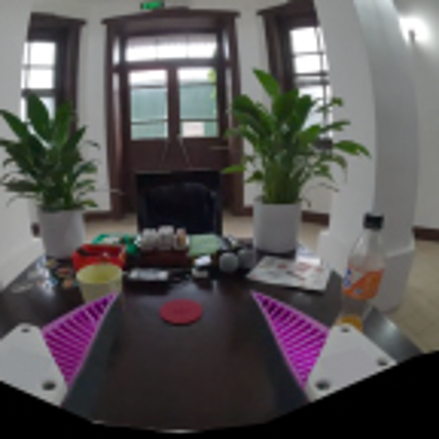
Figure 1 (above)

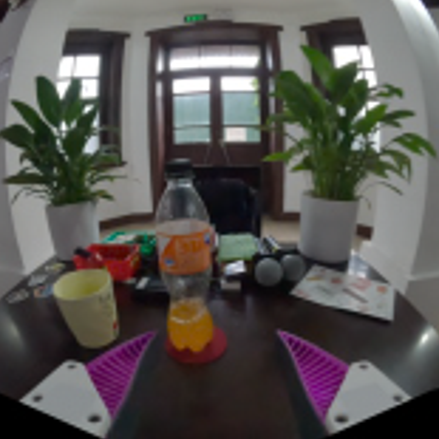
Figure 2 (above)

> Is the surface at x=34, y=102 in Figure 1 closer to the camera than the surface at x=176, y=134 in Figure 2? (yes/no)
Yes.
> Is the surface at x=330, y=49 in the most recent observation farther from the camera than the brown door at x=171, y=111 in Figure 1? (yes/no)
No.
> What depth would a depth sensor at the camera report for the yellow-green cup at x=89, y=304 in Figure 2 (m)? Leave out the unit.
0.27
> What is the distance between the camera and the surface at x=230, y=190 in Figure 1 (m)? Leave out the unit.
3.98
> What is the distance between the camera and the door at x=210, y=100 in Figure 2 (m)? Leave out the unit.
3.41
